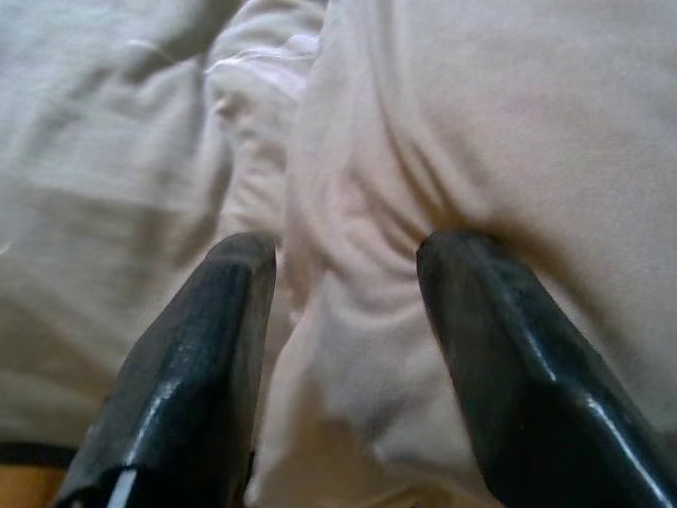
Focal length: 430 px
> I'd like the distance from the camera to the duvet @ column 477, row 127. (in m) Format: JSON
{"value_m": 0.094}
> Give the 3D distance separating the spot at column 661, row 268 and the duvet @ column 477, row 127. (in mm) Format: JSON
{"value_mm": 44}
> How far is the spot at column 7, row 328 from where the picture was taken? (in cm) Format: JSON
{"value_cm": 16.3}
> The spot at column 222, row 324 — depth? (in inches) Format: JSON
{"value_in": 2.4}
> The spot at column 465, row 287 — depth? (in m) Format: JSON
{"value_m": 0.080}
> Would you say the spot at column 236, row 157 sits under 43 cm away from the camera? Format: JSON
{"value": true}
